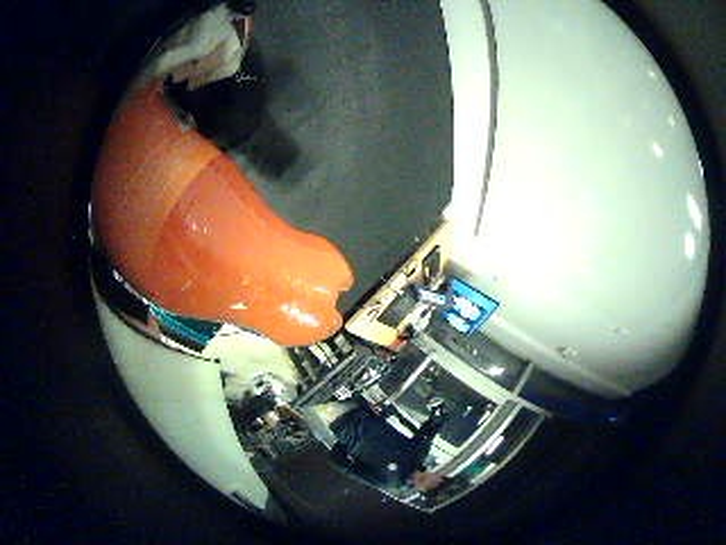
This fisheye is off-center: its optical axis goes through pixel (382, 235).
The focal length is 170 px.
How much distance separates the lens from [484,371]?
60.53 inches

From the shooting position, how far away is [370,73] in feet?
0.962

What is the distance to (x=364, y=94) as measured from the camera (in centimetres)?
30.8

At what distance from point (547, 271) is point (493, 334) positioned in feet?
4.259

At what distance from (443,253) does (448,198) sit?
1.350ft

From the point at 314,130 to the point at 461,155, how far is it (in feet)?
2.055

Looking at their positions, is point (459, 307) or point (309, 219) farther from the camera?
point (459, 307)

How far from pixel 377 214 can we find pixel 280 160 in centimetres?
29.0

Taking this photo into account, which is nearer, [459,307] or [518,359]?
[459,307]

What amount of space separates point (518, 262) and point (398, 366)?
2098 mm

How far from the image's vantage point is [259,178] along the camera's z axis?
0.763ft

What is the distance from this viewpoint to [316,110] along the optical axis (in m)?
0.256

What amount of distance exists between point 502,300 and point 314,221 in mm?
1355

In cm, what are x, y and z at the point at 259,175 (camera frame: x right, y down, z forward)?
(-22.2, -8.6, 23.1)

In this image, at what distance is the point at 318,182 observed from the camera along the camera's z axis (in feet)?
1.049

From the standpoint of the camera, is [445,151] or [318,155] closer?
[318,155]

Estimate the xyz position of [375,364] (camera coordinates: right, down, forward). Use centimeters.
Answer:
(-12.8, 95.7, 99.4)

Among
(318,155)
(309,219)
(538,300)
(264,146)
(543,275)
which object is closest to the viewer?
(264,146)

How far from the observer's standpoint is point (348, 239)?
43.3 cm

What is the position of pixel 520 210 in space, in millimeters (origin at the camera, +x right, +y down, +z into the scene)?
(547, -75, 634)

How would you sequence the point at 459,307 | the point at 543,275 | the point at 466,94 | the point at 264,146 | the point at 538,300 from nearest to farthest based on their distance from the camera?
1. the point at 264,146
2. the point at 466,94
3. the point at 543,275
4. the point at 538,300
5. the point at 459,307

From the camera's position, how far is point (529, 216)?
61.6 cm

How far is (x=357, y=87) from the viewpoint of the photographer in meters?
0.290
